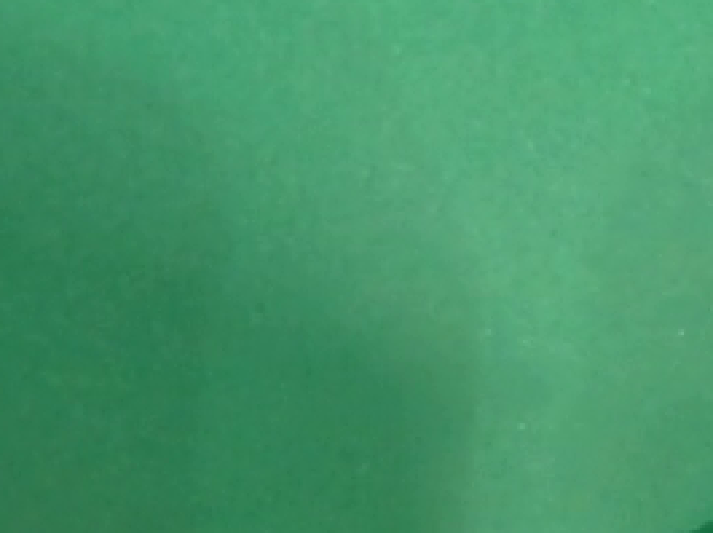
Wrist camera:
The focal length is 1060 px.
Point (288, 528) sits 73 millimetres from the camera.
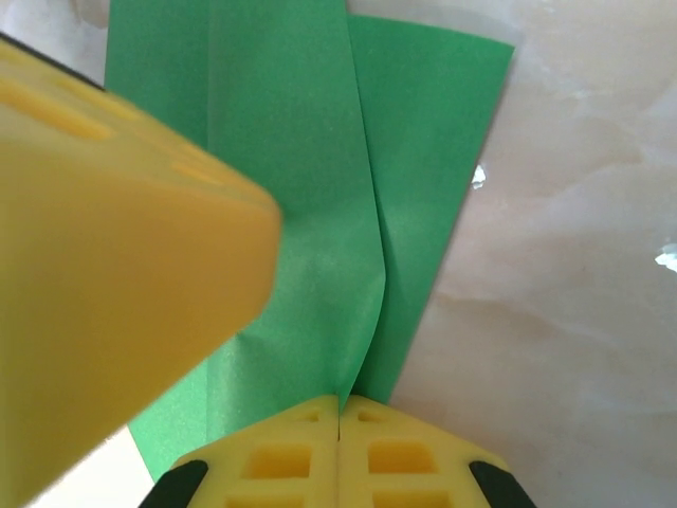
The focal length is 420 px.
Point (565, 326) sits 69 millimetres from the camera.
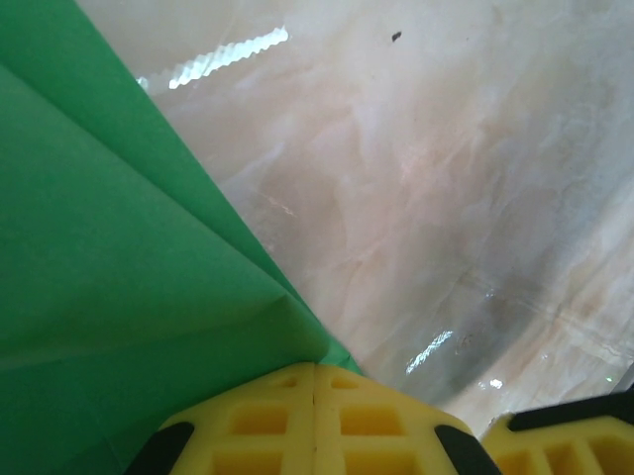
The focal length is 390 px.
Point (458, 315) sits 126 millimetres from the camera.
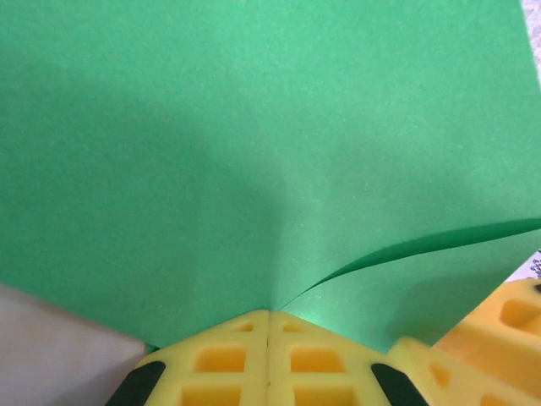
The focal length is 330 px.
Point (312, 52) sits 63 millimetres from the camera.
